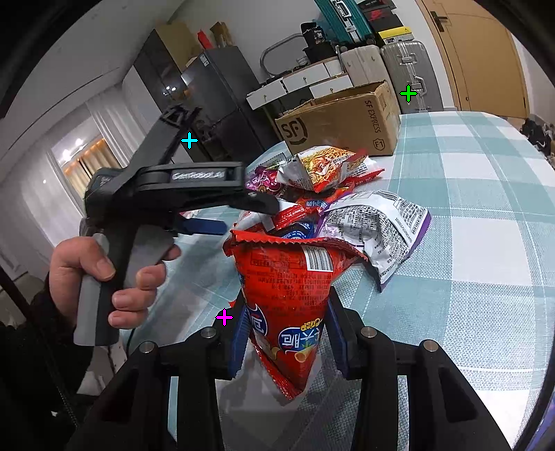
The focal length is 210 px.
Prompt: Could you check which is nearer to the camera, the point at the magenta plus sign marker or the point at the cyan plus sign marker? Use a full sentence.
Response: In the comparison between the point at the magenta plus sign marker and the point at the cyan plus sign marker, the closer to the camera is the point at the magenta plus sign marker.

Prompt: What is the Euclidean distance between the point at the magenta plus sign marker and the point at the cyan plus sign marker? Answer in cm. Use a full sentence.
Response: From the point at the magenta plus sign marker to the point at the cyan plus sign marker it is 337.1 cm.

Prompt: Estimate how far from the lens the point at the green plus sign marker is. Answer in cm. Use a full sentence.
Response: The distance from the camera to the point at the green plus sign marker comes out to 117.7 cm.

